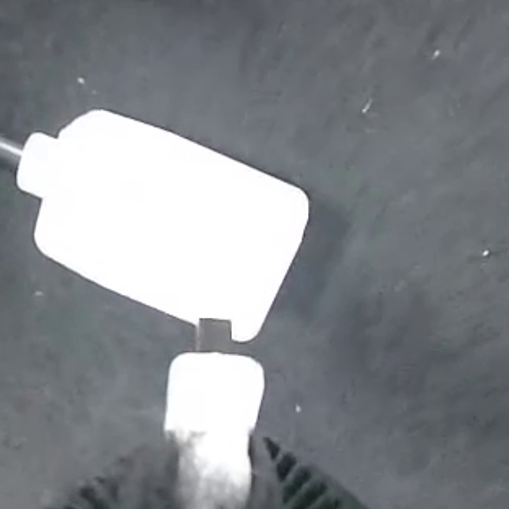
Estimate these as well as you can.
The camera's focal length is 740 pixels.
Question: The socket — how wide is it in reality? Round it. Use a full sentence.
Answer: In reality, the socket is 3 cm wide.

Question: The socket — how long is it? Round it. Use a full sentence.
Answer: The longest side of the socket is approximately 6 cm.

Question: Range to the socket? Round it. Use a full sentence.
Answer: The range from the camera to the socket is 14 cm.

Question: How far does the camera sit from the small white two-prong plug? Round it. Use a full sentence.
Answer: The depth of the small white two-prong plug is 12 cm.

